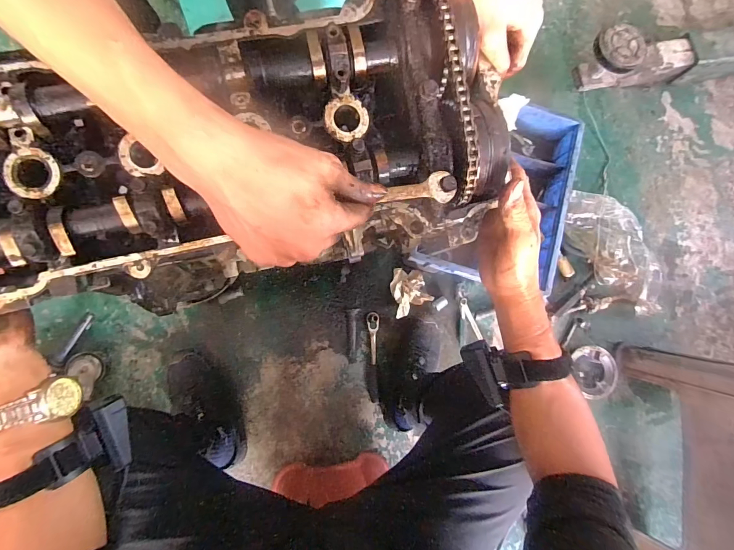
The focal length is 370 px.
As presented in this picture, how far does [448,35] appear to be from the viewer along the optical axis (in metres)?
0.292

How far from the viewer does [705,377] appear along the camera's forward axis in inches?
27.65

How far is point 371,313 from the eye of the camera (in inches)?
32.23

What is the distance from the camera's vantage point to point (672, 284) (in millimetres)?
917

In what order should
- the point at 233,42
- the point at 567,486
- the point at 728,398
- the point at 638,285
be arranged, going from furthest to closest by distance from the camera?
1. the point at 638,285
2. the point at 728,398
3. the point at 567,486
4. the point at 233,42

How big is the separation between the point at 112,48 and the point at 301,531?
0.542 m

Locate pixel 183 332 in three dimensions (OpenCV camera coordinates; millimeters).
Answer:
(-398, 124, 793)

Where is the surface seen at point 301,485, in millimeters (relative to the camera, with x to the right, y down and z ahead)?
(-137, 439, 761)

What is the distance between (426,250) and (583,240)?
389mm

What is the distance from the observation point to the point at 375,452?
77.9cm

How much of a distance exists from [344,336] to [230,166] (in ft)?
2.087

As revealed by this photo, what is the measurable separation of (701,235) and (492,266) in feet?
3.125

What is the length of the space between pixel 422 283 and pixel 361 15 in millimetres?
578

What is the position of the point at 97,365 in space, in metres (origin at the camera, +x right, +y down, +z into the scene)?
(-0.545, 0.184, 0.740)

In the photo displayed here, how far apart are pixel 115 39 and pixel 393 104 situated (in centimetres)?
21.0

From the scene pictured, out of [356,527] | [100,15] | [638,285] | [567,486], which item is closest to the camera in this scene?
[100,15]

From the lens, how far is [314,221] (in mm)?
227

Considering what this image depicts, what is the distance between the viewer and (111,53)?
7.56 inches

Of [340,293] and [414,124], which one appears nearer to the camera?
[414,124]

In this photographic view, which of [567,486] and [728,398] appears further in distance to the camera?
[728,398]

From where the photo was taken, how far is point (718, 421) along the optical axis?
2.163ft

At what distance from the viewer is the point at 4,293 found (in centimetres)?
30.2

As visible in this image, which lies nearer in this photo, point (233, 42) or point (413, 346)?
point (233, 42)
